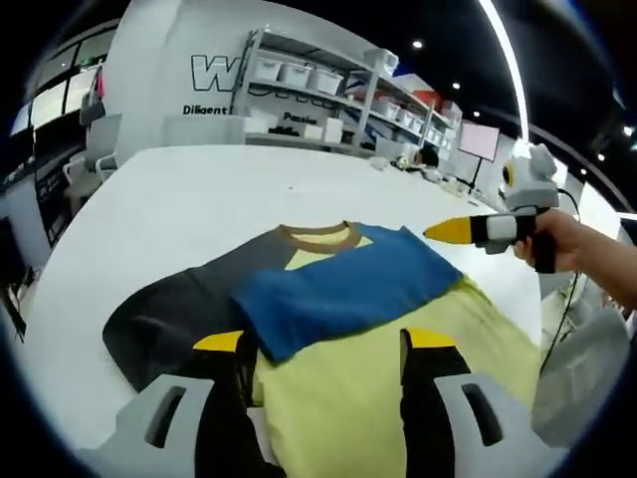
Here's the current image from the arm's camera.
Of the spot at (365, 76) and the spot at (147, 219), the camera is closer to the spot at (147, 219).
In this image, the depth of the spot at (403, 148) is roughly 6ft.
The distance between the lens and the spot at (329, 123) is 7ft.
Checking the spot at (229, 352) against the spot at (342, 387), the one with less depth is the spot at (229, 352).
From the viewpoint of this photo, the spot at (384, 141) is 8ft away.
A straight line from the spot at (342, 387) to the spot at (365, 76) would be 11ft long.
